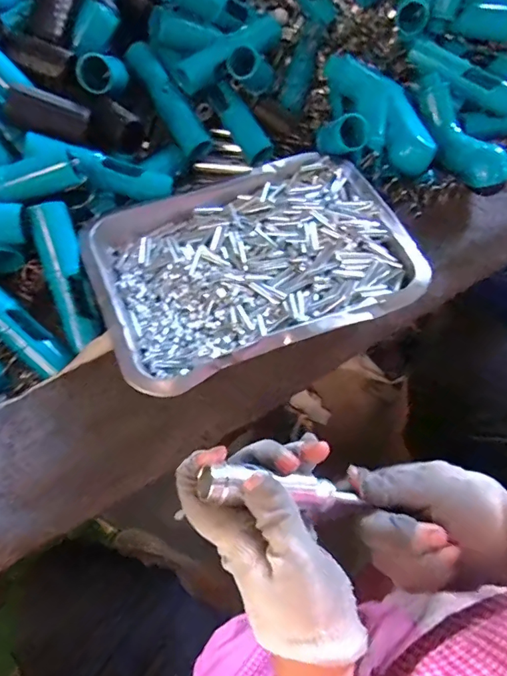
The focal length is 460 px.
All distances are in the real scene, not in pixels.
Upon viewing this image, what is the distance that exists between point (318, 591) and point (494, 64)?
1.781 feet

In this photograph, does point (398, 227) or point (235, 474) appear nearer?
point (235, 474)

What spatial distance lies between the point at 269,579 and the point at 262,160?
0.385 m

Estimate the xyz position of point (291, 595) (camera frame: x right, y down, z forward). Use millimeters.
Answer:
(18, 125, 223)

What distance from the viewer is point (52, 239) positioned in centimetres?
36.2

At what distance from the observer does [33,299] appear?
37.4cm

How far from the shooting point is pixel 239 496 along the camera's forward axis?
25.3 centimetres

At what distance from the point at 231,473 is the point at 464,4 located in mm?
534

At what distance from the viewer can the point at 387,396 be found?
3.185ft

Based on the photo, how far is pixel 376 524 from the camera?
29.0 centimetres

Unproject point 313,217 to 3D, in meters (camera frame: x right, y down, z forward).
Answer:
(0.051, -0.104, 0.398)

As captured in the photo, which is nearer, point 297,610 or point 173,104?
point 297,610

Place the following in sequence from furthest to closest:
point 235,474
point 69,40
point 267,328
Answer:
1. point 69,40
2. point 267,328
3. point 235,474

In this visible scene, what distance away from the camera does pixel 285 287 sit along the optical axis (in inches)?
14.92

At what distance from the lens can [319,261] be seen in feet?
1.270

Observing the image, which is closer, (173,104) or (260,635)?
(260,635)

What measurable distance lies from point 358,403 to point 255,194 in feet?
2.182

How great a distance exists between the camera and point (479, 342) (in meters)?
0.722

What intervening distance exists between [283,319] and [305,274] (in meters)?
0.047

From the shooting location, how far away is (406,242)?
0.381 meters

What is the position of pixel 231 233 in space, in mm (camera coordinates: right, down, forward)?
(-19, -91, 404)

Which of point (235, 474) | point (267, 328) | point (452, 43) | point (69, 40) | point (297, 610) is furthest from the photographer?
point (452, 43)

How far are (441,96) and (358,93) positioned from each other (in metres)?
0.090
